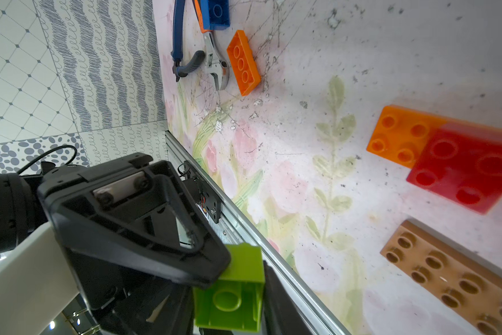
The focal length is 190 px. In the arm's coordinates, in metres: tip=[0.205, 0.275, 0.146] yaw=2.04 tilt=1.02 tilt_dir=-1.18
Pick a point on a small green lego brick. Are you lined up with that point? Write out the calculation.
Small green lego brick: at (229, 297)
Going straight down, the gripper lands at: (225, 278)
Error right in the image ≈ 0.007 m
Error up in the image ≈ -0.001 m
Image right, in the arm's axes = (cos(yaw), sin(yaw)) = (cos(2.04), sin(2.04)) = (-0.452, 0.892)
Image up, in the arm's axes = (-sin(yaw), cos(yaw)) = (-0.892, -0.452)
Move = error right × image right + error up × image up = 0.007 × (-0.452, 0.892) + (-0.001) × (-0.892, -0.452) = (-0.002, 0.007) m
Target = tip + move = (0.205, 0.275) + (-0.002, 0.007) = (0.203, 0.282) m
Length of the move = √((-0.002)² + 0.007²) = 0.007 m
Lined up (within 0.02 m)? 0.007 < 0.02, so yes
